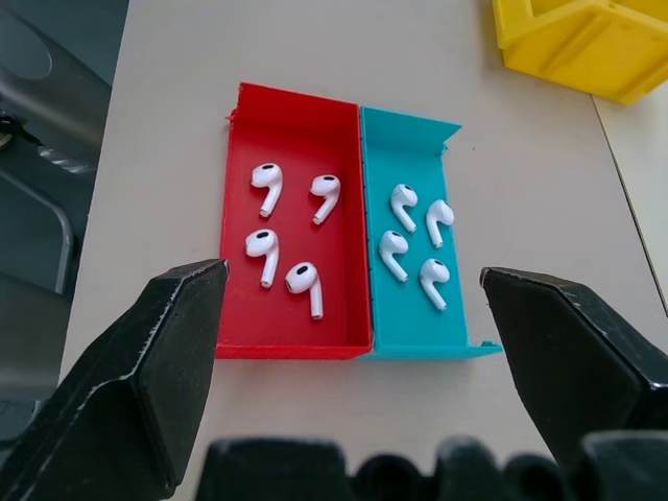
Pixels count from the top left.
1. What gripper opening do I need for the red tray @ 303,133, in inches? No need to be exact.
3 inches
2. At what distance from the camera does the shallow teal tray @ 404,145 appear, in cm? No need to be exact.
28 centimeters
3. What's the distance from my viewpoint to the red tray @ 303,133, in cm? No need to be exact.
26 centimeters
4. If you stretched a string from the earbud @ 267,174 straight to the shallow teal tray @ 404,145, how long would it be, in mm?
103 millimeters
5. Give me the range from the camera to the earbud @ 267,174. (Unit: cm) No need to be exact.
23 centimeters
